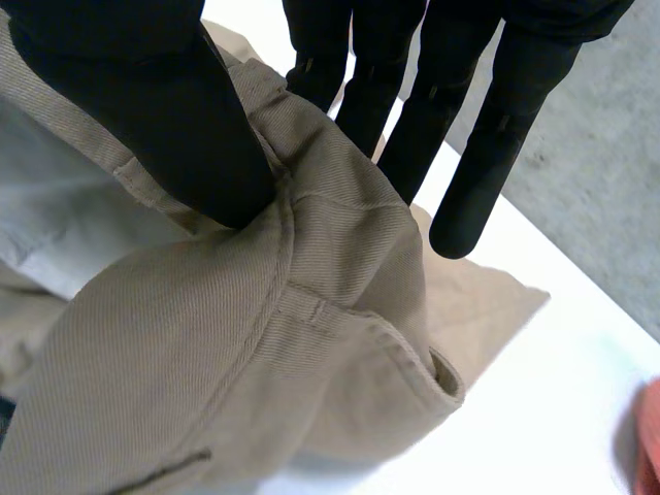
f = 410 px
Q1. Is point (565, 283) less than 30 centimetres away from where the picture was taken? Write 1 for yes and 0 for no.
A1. 0

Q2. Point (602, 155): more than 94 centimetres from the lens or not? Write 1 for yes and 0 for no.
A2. 0

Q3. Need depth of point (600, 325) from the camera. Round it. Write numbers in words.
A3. Fifty-two centimetres

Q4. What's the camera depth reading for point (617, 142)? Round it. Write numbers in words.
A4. Fifty-four centimetres

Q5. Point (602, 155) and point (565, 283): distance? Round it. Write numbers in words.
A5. Nineteen centimetres

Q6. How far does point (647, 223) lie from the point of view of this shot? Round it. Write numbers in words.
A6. Fifty-five centimetres

